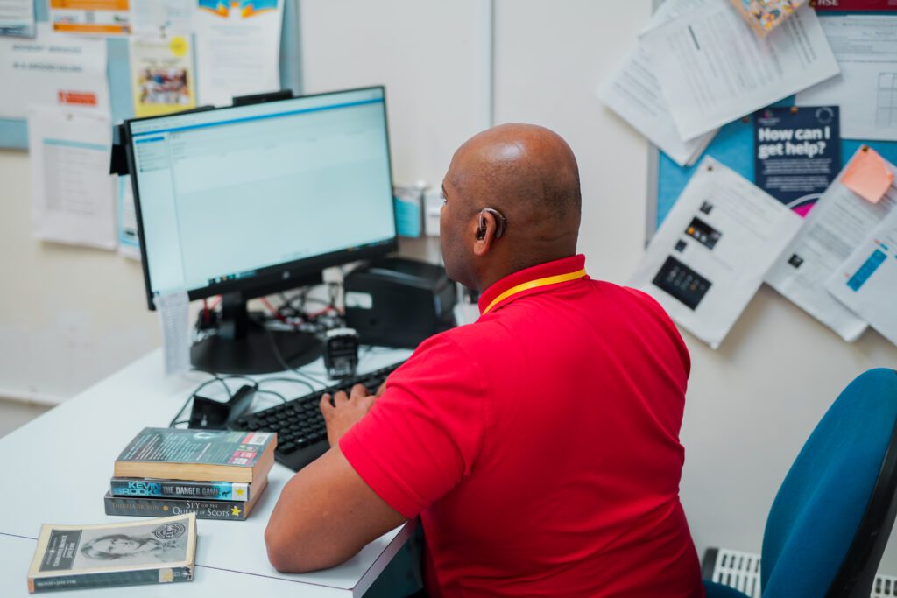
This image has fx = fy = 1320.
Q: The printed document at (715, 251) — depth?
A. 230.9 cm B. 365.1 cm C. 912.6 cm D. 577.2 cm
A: A
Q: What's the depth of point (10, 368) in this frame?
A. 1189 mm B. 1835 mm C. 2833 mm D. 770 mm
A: C
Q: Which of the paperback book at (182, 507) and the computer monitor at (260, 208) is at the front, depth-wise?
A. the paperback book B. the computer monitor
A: A
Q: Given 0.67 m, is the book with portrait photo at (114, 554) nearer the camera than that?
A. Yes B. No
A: B
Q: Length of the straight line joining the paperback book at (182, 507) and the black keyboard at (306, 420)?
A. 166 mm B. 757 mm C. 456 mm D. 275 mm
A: D
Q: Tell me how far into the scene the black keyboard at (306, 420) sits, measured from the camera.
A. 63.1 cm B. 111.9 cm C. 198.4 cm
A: C
